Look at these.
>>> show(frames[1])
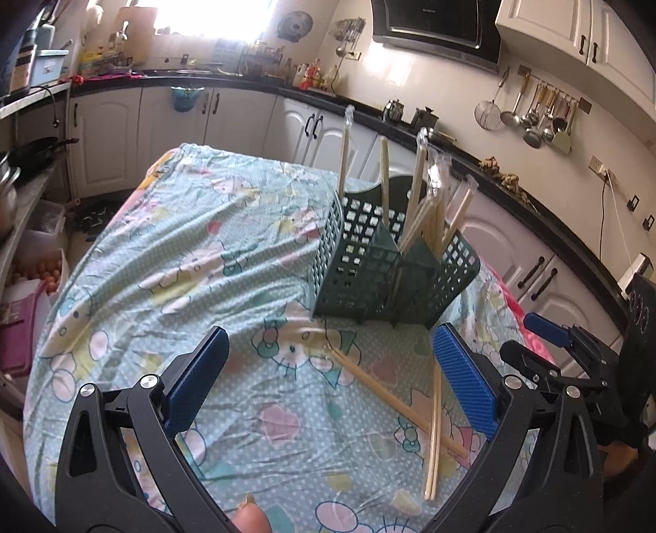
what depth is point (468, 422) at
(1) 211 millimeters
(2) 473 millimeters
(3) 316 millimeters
(1) 211 millimeters

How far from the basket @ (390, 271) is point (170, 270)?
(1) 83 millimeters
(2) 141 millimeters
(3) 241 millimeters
(3) 241 millimeters

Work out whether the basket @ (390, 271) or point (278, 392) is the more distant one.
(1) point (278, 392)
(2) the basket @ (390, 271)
(2) the basket @ (390, 271)

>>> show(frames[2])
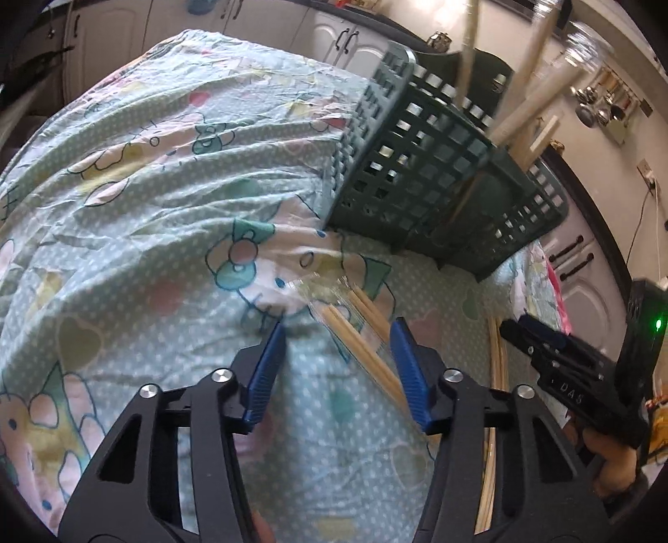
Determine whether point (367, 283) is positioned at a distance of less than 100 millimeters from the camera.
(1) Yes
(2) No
(2) No

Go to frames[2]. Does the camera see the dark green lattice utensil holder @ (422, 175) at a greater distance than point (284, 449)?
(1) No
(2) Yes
(2) Yes

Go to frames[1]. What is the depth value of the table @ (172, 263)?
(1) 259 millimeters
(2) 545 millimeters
(1) 259 millimeters

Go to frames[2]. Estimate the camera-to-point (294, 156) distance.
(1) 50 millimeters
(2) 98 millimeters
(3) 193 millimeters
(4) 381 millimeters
(3) 193 millimeters

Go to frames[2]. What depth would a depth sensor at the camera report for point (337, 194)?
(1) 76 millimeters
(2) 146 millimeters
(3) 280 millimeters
(2) 146 millimeters

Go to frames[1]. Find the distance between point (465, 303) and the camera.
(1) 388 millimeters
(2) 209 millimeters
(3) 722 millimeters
(1) 388 millimeters

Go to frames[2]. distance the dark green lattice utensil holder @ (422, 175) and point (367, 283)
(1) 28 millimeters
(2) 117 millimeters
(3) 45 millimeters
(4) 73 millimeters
(4) 73 millimeters

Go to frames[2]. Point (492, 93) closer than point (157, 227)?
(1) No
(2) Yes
(1) No

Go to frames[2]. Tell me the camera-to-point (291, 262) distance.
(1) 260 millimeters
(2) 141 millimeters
(2) 141 millimeters

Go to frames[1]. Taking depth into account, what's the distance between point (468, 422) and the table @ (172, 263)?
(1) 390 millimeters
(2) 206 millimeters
(1) 390 millimeters

